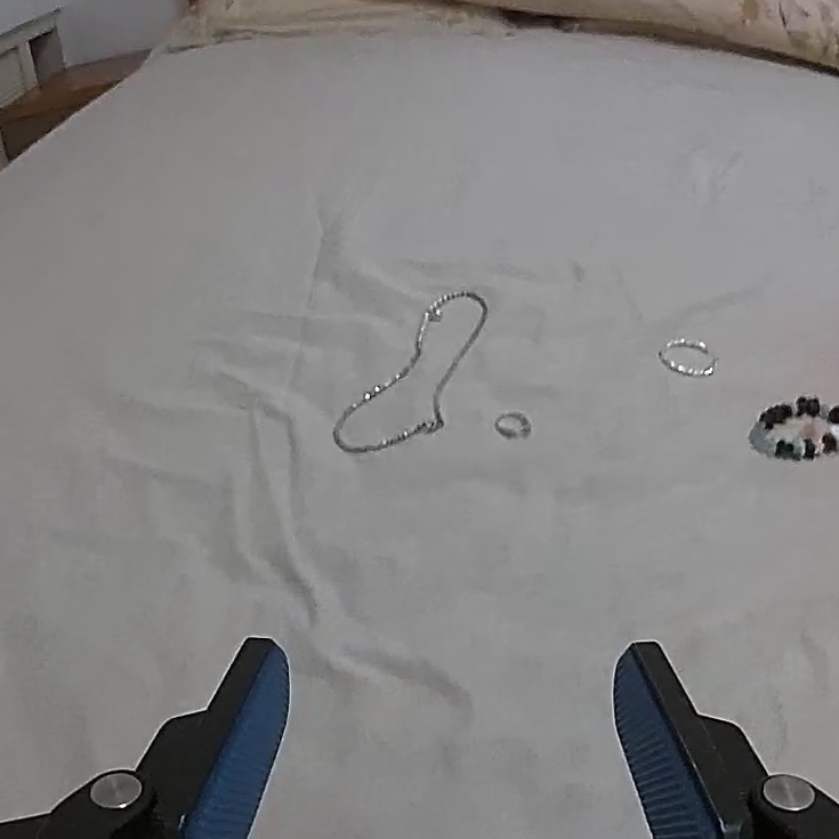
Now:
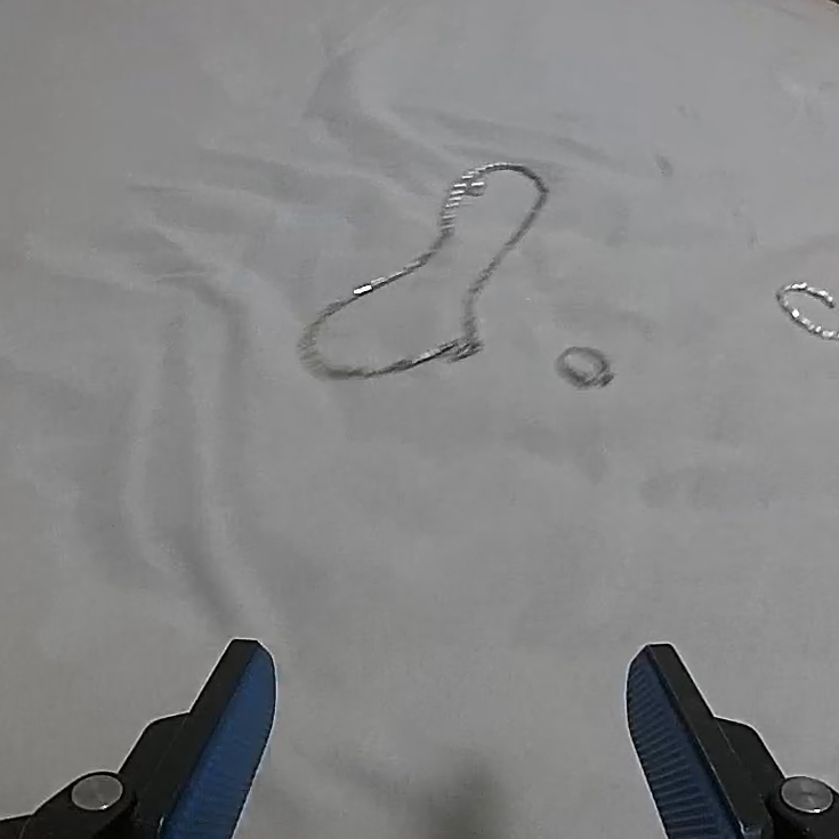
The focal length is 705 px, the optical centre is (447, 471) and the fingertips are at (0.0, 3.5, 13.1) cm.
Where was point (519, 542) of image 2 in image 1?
[472, 534]
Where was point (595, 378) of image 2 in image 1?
[519, 431]
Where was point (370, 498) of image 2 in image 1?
[382, 519]
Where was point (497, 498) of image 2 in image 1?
[457, 510]
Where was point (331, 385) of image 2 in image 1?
[354, 457]
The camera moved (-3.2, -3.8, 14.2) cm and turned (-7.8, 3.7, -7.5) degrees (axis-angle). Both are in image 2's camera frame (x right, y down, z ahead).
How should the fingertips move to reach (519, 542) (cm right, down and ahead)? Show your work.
Same point in image 1: (472, 534)
Lens distortion: small
Corrected for the turn = (472, 534) rotated by (7.8, -3.7, 7.5) degrees = (424, 438)
Parallax in y = 438 - 542 = -104 px
Pixels from centre = 438 - 471 = -33 px
Depth = (focal length * move down - pixels from centre * move ahead) / parallax = (705 * (-3.8) - (-33) * 14.2) / (-104) = (-2679 - (-468.6)) / (-104) = -2210.4 / (-104) = 21.3 cm
Right of the camera = (x - centre x) * depth / focal length = (519 - 447) * 21.3 / 705 = 2.2 cm
Down from the camera = (y - centre y) * depth / focal length = (542 - 471) * 21.3 / 705 = 2.1 cm
Offset = (right, down, depth) - fingertips = (2.2, 2.1, 21.3) - (0.0, 3.5, 13.1) = (2.2, -1.4, 8.2) cm
Would closing now pinch that exact spot? no
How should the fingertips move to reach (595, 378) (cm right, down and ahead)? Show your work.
Same point in image 1: (519, 431)
Lens distortion: small
Corrected for the turn = (519, 431) rotated by (7.8, -3.7, 7.5) degrees = (485, 341)
Parallax in x = 485 - 595 = -110 px
Pixels from centre = 485 - 447 = 38 px
Depth = (focal length * move right - pixels from centre * move ahead) / parallax = (705 * (-3.2) - 38 * 14.2) / (-110) = (-2256 - 539.6) / (-110) = -2795.6 / (-110) = 25.4 cm
Right of the camera ~ 5.5 cm
Down from the camera ~ -3.5 cm
Offset = (right, down, depth) - fingertips = (5.5, -3.5, 25.4) - (0.0, 3.5, 13.1) = (5.5, -7.0, 12.3) cm
Would closing now pinch that exact spot? no
